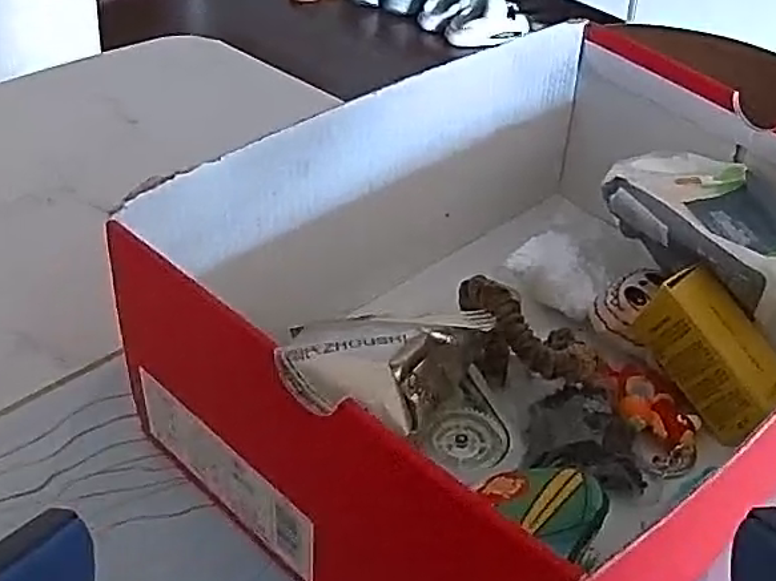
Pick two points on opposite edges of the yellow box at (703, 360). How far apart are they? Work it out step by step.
Actual size ≈ 4.3 cm
Edge pixels: (675, 383), (752, 322)
Size in the image = √((752 - 675)² + (383 - 322)²) = 98 px
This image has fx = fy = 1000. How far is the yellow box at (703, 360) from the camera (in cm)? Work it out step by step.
Depth = focal length × actual size / size in the image = 1000 × 4.3 / 98 = 43.9 cm
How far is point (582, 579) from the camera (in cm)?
23.1
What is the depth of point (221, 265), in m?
0.379
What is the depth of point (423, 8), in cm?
249.0
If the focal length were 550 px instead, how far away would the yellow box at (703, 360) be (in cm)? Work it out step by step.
Depth = focal length × actual size / size in the image = 550 × 4.3 / 98 = 24.1 cm
